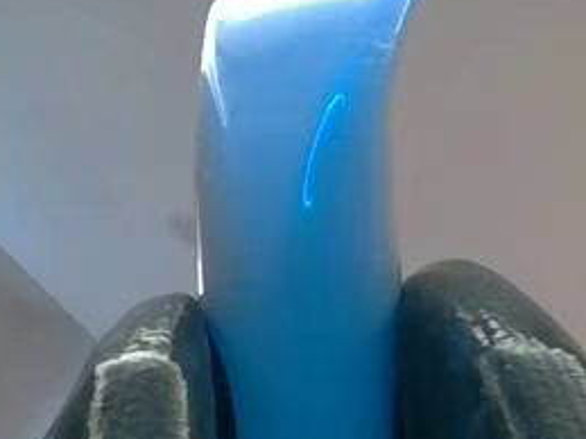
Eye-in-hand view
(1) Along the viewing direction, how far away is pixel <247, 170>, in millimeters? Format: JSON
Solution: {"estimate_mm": 97}
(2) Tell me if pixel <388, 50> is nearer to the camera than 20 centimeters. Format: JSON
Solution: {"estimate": true}
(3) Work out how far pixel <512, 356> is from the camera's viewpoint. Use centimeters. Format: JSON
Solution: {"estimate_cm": 7.7}
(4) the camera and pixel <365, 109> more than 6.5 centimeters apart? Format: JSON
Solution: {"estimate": true}
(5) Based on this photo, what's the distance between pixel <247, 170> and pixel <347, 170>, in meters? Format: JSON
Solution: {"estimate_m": 0.010}
